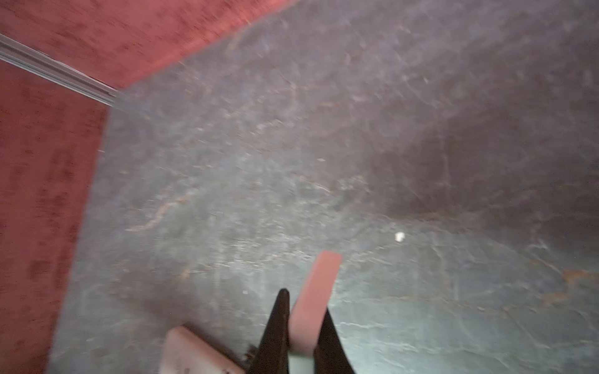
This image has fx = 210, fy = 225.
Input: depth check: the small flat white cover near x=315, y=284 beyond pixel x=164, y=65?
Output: nope
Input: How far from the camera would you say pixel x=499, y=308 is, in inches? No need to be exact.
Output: about 5 inches
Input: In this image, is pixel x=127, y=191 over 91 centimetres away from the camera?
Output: nope
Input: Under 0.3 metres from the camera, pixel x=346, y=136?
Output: yep
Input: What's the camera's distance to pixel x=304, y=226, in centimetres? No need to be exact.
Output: about 22 centimetres
